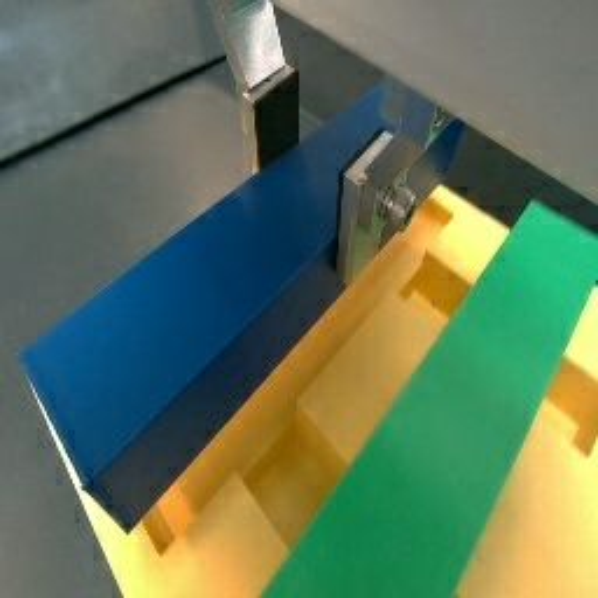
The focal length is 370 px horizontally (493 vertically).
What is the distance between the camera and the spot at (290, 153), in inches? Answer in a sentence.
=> Measured from the camera, the spot at (290, 153) is 5.7 inches away.
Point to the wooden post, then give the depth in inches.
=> I can't see the wooden post here.
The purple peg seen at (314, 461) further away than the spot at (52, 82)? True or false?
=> There isn't a purple peg in this view.
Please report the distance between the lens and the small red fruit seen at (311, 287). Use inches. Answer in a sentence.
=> I can't tell, because I don't see any small red fruit.
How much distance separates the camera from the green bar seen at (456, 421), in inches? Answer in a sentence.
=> From where the picture was taken, the green bar seen at (456, 421) is about 4.8 inches away.
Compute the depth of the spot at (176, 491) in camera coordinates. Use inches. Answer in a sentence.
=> From the viewpoint of this photo, the spot at (176, 491) is 5.7 inches away.
